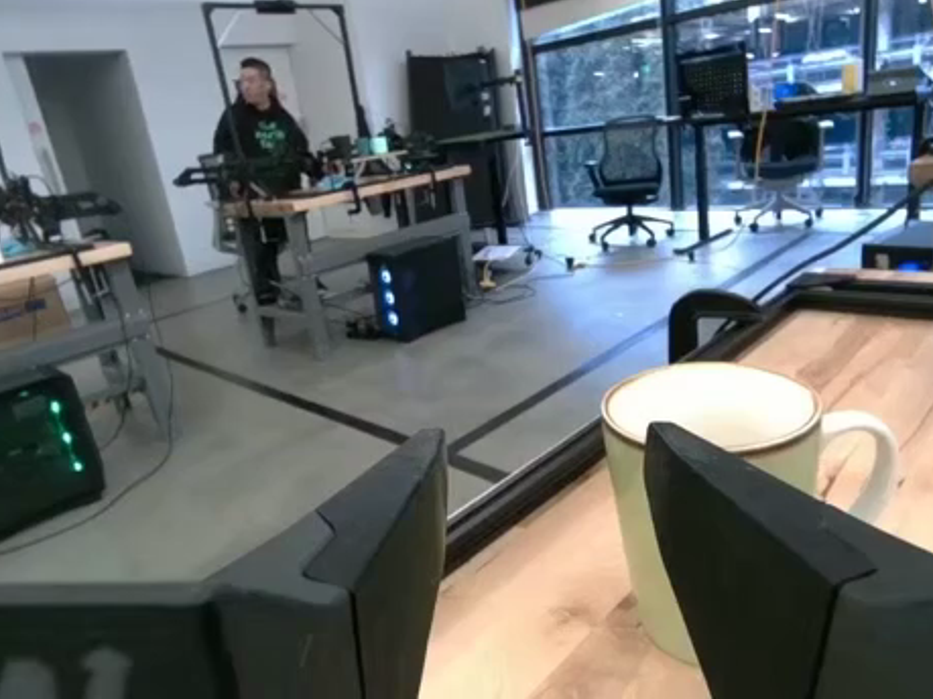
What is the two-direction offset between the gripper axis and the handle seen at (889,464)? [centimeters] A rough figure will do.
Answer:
right 19 cm / down 12 cm
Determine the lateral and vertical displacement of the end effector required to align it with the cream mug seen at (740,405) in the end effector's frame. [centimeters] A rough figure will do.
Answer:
right 10 cm / down 7 cm
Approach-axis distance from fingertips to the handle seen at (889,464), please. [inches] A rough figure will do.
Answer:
around 8 in
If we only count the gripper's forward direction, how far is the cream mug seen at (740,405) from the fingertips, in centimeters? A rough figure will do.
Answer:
around 16 cm
